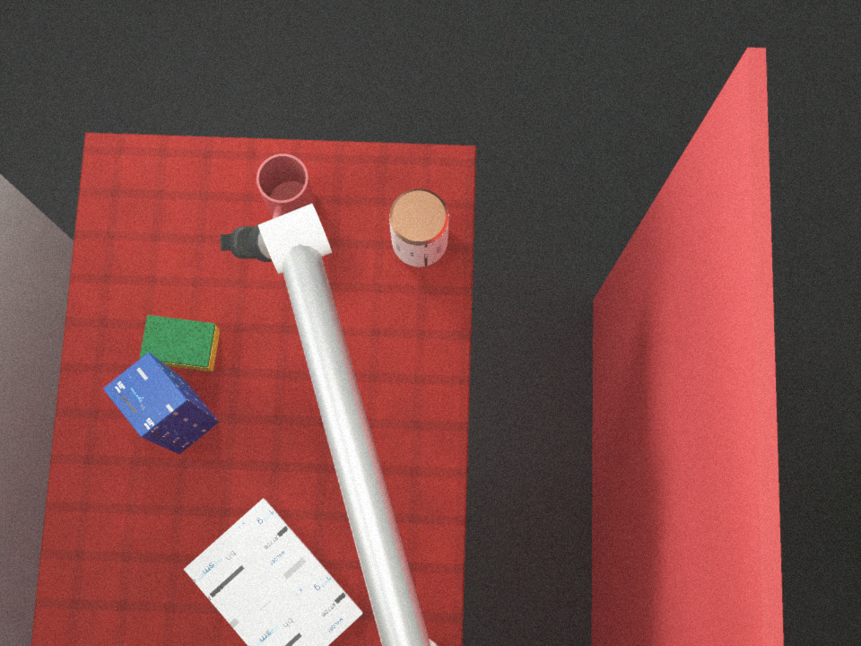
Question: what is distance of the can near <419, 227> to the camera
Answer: 1.40 metres.

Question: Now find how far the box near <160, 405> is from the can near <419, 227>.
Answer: 0.38 metres.

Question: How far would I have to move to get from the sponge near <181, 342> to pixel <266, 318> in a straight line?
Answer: 0.12 metres.

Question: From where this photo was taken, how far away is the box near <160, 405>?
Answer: 1.26 metres.

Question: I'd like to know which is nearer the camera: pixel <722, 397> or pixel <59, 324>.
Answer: Pixel <722, 397>.

